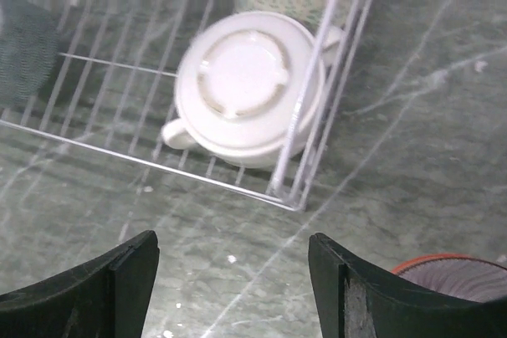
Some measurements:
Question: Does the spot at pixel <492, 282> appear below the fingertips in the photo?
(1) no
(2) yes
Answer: 2

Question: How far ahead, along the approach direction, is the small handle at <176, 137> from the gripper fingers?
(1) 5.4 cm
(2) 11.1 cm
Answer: 2

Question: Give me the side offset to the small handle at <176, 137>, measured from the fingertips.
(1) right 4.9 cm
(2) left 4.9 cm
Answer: 2

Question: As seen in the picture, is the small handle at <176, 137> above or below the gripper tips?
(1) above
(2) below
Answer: 1

